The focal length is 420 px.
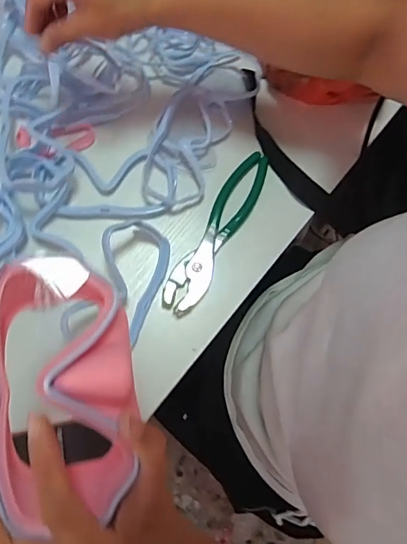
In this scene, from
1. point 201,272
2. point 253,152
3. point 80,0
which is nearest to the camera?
point 80,0

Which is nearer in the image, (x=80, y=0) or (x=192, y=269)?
(x=80, y=0)

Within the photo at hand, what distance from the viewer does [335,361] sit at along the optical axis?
296 mm

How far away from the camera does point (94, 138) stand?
47.1cm

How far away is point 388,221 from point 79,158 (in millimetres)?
316

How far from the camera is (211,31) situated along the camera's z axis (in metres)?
0.372

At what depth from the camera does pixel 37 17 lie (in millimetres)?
349

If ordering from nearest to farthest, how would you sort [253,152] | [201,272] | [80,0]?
[80,0] → [201,272] → [253,152]

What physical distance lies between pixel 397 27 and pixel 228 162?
0.200 metres

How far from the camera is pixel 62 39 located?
35.8cm

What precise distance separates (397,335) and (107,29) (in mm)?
330

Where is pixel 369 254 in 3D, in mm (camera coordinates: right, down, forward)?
(116, -14, 321)

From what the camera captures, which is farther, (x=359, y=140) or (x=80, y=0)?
(x=359, y=140)

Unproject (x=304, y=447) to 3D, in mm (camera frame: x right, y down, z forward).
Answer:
(67, 121, 313)

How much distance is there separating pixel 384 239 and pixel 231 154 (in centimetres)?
22.5

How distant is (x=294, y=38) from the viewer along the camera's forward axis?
0.371 m

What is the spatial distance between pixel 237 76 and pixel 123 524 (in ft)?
1.551

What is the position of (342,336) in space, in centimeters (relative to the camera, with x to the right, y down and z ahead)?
(9.0, 4.2, 29.9)

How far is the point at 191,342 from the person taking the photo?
1.966 feet

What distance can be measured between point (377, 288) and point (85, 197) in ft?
1.037

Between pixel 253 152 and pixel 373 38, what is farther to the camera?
pixel 253 152

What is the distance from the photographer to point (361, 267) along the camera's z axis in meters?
0.319

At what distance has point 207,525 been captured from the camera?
1.109 m
